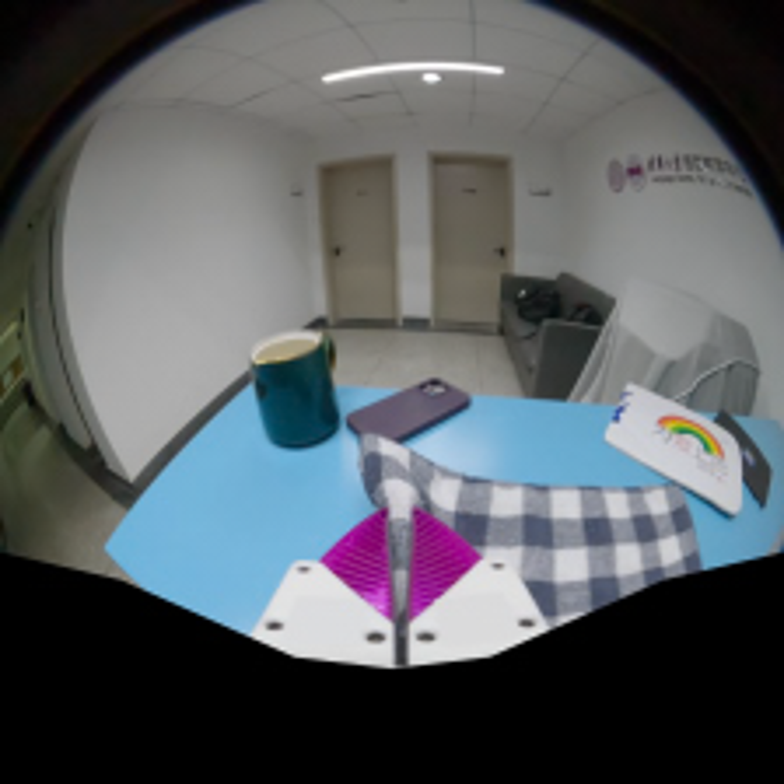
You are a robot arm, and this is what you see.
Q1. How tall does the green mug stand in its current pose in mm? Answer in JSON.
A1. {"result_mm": 119}

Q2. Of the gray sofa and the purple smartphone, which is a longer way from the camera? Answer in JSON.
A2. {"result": "gray sofa"}

